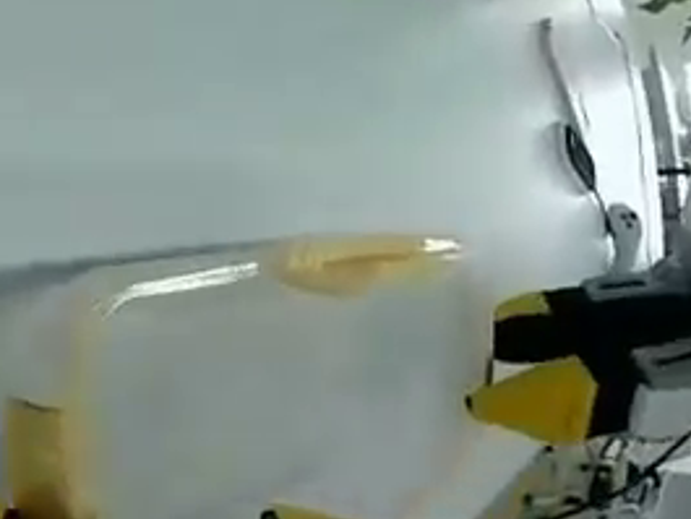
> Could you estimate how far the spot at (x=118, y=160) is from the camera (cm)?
Roughly 17.8 cm.
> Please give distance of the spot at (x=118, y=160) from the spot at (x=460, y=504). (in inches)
Straight line: 13.6 in.
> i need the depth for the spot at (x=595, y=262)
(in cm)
I'd say 68.8 cm.
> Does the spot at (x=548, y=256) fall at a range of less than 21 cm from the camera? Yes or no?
no
